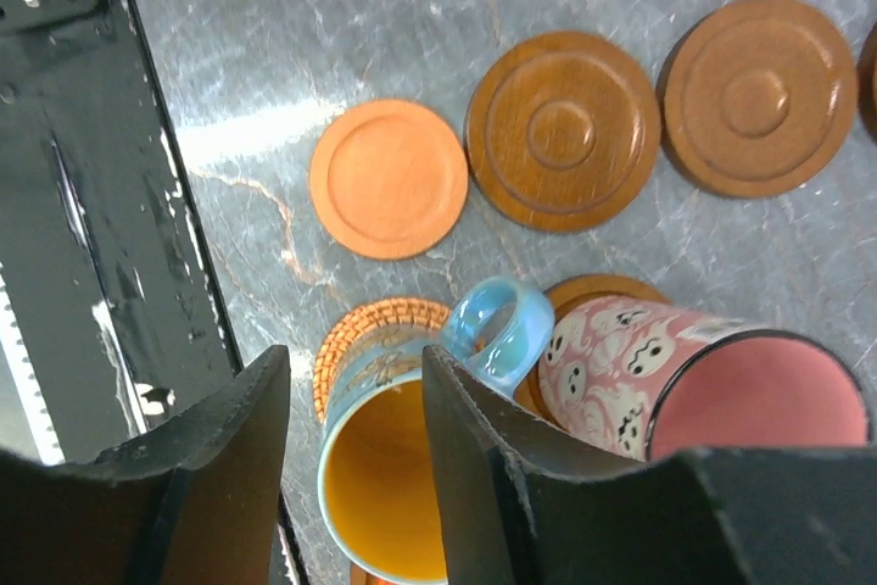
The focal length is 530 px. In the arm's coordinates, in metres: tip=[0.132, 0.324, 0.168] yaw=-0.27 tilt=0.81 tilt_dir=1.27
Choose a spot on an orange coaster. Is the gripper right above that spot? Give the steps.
Orange coaster: pixel (387, 163)
Where the gripper would land: (352, 301)
Gap right in the picture: about 0.020 m
Gap up in the picture: about 0.079 m
Picture right, in the arm's axes = (cos(yaw), sin(yaw)) = (cos(-0.27), sin(-0.27)) = (0.964, -0.267)
Picture up, in the arm's axes = (-sin(yaw), cos(yaw)) = (0.267, 0.964)
Move = gap right * picture right + gap up * picture up = 0.020 * (0.964, -0.267) + 0.079 * (0.267, 0.964) = (0.040, 0.071) m
Goal = tip + move = (0.132, 0.324) + (0.040, 0.071) = (0.172, 0.395) m
Distance to move = sqrt(0.040^2 + 0.071^2) = 0.081 m
Lined up (within 0.02 m)? 0.081 >= 0.02, so no
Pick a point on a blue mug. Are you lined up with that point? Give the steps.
Blue mug: pixel (376, 488)
Where the gripper would land: (352, 301)
Gap right in the picture: about 0.010 m
Gap up in the picture: about -0.078 m
Picture right, in the arm's axes = (cos(yaw), sin(yaw)) = (cos(-0.27), sin(-0.27)) = (0.964, -0.267)
Picture up, in the arm's axes = (-sin(yaw), cos(yaw)) = (0.267, 0.964)
Move = gap right * picture right + gap up * picture up = 0.010 * (0.964, -0.267) + (-0.078) * (0.267, 0.964) = (-0.011, -0.078) m
Goal = tip + move = (0.132, 0.324) + (-0.011, -0.078) = (0.121, 0.246) m
Distance to move = sqrt((-0.011)^2 + (-0.078)^2) = 0.079 m
Lined up (within 0.02 m)? 0.079 >= 0.02, so no
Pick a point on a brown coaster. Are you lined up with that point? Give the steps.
Brown coaster: pixel (563, 127)
Where the gripper would land: (352, 301)
Gap right in the picture: about 0.120 m
Gap up in the picture: about 0.100 m
Picture right, in the arm's axes = (cos(yaw), sin(yaw)) = (cos(-0.27), sin(-0.27)) = (0.964, -0.267)
Picture up, in the arm's axes = (-sin(yaw), cos(yaw)) = (0.267, 0.964)
Move = gap right * picture right + gap up * picture up = 0.120 * (0.964, -0.267) + 0.100 * (0.267, 0.964) = (0.142, 0.064) m
Goal = tip + move = (0.132, 0.324) + (0.142, 0.064) = (0.274, 0.388) m
Distance to move = sqrt(0.142^2 + 0.064^2) = 0.156 m
Lined up (within 0.02 m)? 0.156 >= 0.02, so no
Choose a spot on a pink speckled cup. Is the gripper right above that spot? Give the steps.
Pink speckled cup: pixel (666, 378)
Where the gripper would land: (352, 301)
Gap right in the picture: about 0.114 m
Gap up in the picture: about -0.017 m
Picture right, in the arm's axes = (cos(yaw), sin(yaw)) = (cos(-0.27), sin(-0.27)) = (0.964, -0.267)
Picture up, in the arm's axes = (-sin(yaw), cos(yaw)) = (0.267, 0.964)
Move = gap right * picture right + gap up * picture up = 0.114 * (0.964, -0.267) + (-0.017) * (0.267, 0.964) = (0.105, -0.047) m
Goal = tip + move = (0.132, 0.324) + (0.105, -0.047) = (0.237, 0.277) m
Distance to move = sqrt(0.105^2 + (-0.047)^2) = 0.115 m
Lined up (within 0.02 m)? 0.115 >= 0.02, so no
